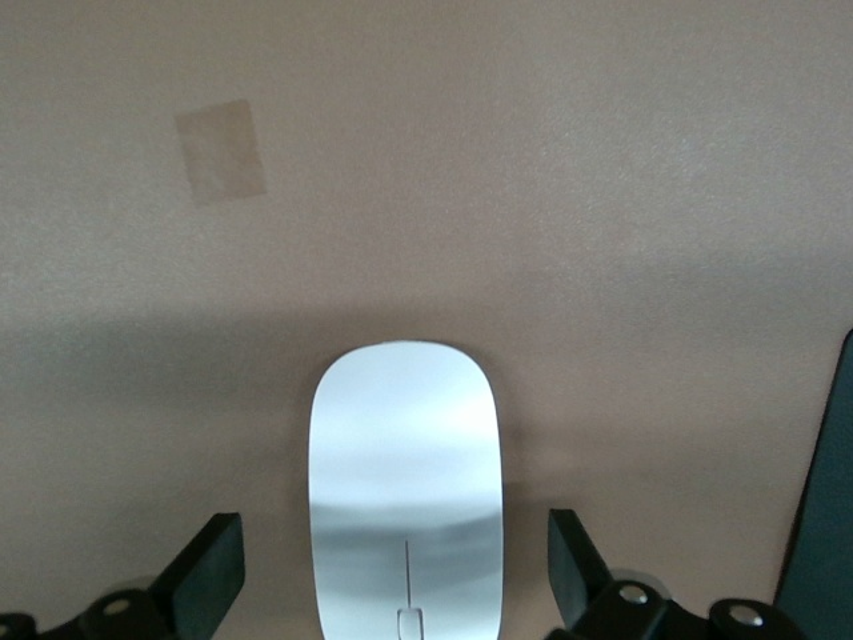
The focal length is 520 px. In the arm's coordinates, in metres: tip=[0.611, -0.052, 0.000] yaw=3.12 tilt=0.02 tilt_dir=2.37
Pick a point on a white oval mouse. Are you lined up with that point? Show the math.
White oval mouse: at (404, 488)
Where the gripper would land: (398, 521)
Gap right in the picture ≈ 0.003 m
Gap up in the picture ≈ 0.014 m
Picture right, in the arm's axes = (cos(yaw), sin(yaw)) = (cos(3.12), sin(3.12)) = (-1.000, 0.022)
Picture up, in the arm's axes = (-sin(yaw), cos(yaw)) = (-0.022, -1.000)
Move = gap right × picture right + gap up × picture up = 0.003 × (-1.000, 0.022) + 0.014 × (-0.022, -1.000) = (-0.003, -0.014) m
Target = tip + move = (0.611, -0.052) + (-0.003, -0.014) = (0.608, -0.066) m
Distance to move = √((-0.003)² + (-0.014)²) = 0.014 m
Lined up (within 0.02 m)? 0.014 < 0.02, so yes
